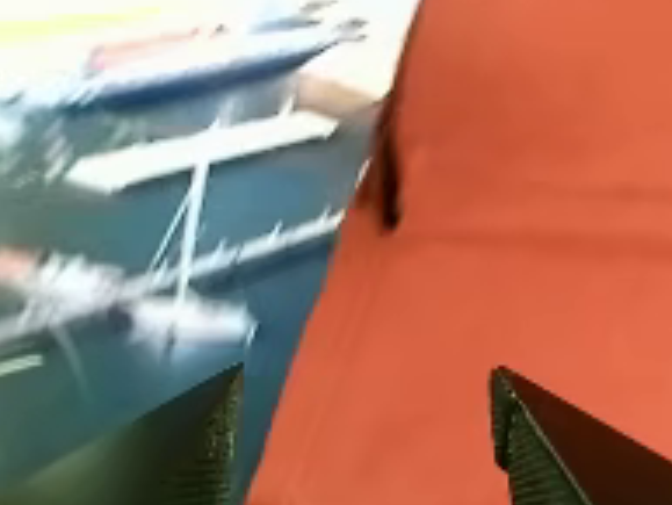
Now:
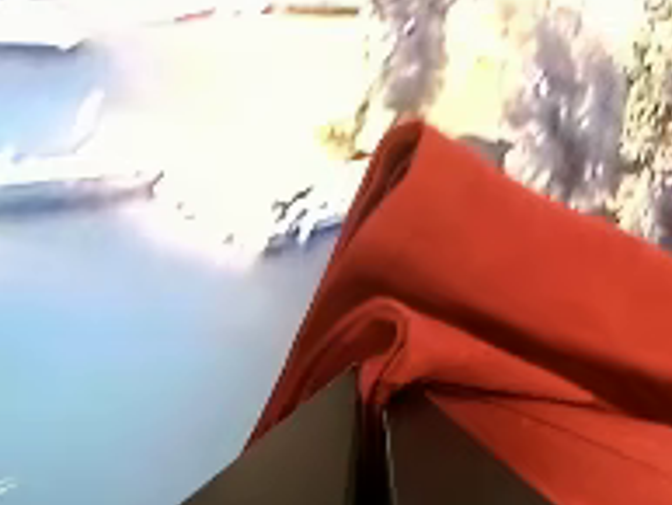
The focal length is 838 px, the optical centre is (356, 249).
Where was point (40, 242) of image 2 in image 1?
[170, 155]
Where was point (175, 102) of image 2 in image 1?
[255, 35]
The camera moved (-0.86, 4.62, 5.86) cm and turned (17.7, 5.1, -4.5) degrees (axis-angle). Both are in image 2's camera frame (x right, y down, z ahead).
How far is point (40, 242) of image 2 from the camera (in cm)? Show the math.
Same point in image 1: (170, 155)
Lens distortion: small
With the camera's turn undone = (170, 155) rotated by (-17.7, -5.1, 4.5) degrees = (85, 399)
Disparity in y = 399 - 242 = 157 px
Pixels from centre = 399 - 249 = 150 px
Depth = (focal length * move down - pixels from centre * move ahead) / disparity = (838 * 4.62 - 150 * 5.86) / 157 = (3871.56 - 879) / 157 = 2992.56 / 157 = 19.1 cm
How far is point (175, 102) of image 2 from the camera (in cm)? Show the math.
Same point in image 1: (255, 35)
Lens distortion: small
With the camera's turn undone = (255, 35) rotated by (-17.7, -5.1, 4.5) degrees = (189, 287)
Disparity in y = 287 - 102 = 185 px
Pixels from centre = 287 - 249 = 38 px
Depth = (focal length * move down - pixels from centre * move ahead) / disparity = (838 * 4.62 - 38 * 5.86) / 185 = (3871.56 - 222.68) / 185 = 3648.88 / 185 = 19.7 cm
